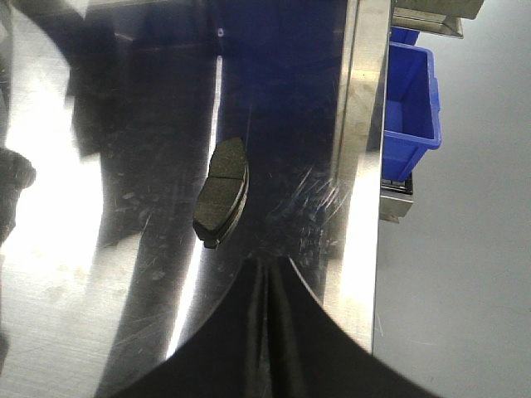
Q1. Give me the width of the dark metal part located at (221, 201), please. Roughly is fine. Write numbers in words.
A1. four centimetres

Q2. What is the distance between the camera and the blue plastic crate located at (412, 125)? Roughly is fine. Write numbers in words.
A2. one hundred seventeen centimetres

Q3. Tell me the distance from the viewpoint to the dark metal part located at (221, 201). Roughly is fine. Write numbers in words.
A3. thirty-four centimetres

